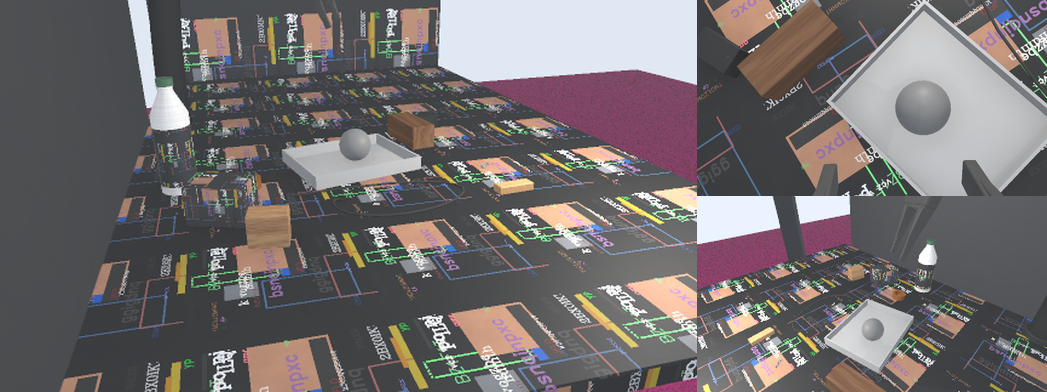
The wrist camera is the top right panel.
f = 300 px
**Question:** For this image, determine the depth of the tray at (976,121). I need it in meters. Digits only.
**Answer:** 0.391

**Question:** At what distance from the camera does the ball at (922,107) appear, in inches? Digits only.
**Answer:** 13.2

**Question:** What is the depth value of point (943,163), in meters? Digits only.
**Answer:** 0.390

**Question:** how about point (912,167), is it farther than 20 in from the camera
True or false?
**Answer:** False.

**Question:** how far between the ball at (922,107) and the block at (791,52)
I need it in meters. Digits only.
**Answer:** 0.176

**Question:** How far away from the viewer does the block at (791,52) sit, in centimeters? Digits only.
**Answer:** 38.0

